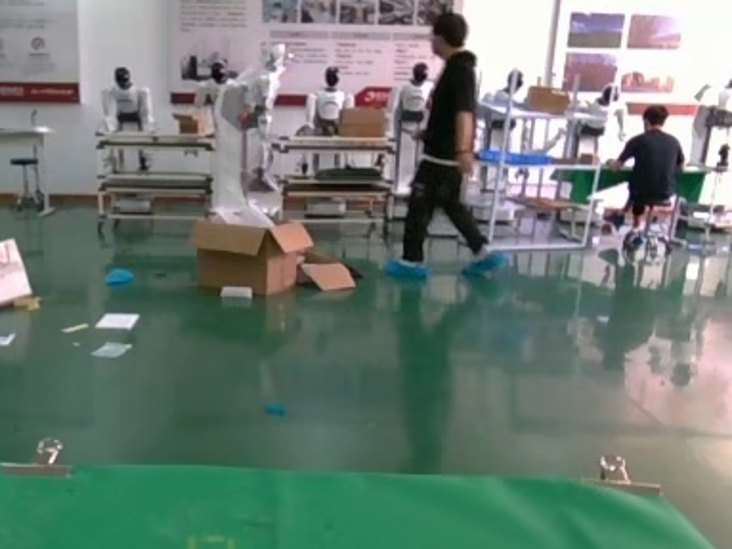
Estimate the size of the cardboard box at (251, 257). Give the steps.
Actual size ≈ 64.4 cm
Opposite edges: (197, 256), (298, 258)
Size in the image = √((298 − 197)² + (258 − 256)²) = 101 px
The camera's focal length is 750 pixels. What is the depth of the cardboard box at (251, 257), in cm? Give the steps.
Depth = focal length × actual size / size in the image = 750 × 64.4 / 101 = 478.2 cm
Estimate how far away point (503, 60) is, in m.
6.928
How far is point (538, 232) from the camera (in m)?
7.051
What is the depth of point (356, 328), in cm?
445.1
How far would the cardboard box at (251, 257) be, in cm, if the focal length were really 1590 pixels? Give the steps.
Depth = focal length × actual size / size in the image = 1590 × 64.4 / 101 = 1013.8 cm
